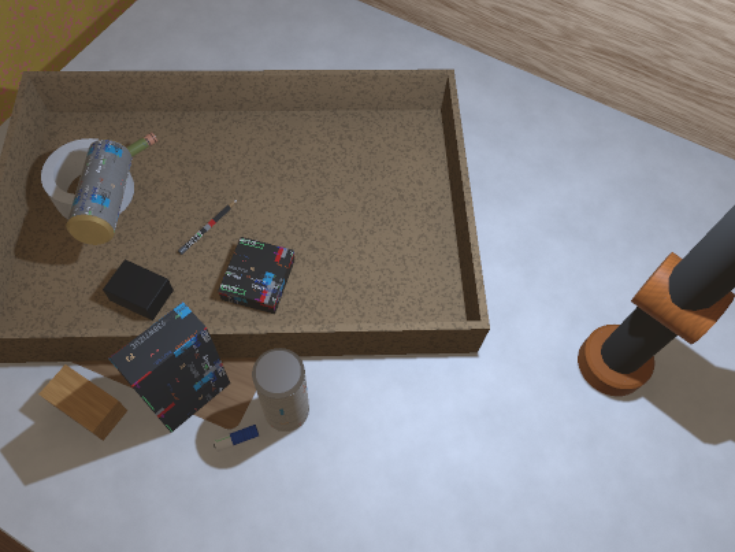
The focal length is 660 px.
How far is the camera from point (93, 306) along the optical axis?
2.695ft

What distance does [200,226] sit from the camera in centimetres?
88.3

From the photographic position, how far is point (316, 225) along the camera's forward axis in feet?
2.927

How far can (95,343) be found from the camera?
0.742 m

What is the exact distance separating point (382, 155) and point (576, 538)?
1.823 ft

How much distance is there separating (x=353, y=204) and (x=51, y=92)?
0.460 meters

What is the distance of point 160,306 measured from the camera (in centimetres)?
81.9

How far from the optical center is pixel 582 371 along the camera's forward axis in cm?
80.4

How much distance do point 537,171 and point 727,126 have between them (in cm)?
27.2

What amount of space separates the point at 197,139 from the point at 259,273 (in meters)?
0.259

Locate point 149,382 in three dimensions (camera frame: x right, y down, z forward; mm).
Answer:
(-209, 103, 628)

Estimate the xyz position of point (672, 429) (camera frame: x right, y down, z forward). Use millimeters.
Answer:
(360, 181, 784)

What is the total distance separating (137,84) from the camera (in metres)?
0.923

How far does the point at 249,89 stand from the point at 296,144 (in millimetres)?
101

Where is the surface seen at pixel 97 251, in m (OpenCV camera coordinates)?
(-0.354, -0.032, 0.858)

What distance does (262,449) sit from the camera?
750 mm

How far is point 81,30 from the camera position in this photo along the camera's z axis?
1170 millimetres

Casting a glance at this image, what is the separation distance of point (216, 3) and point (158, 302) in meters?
0.560
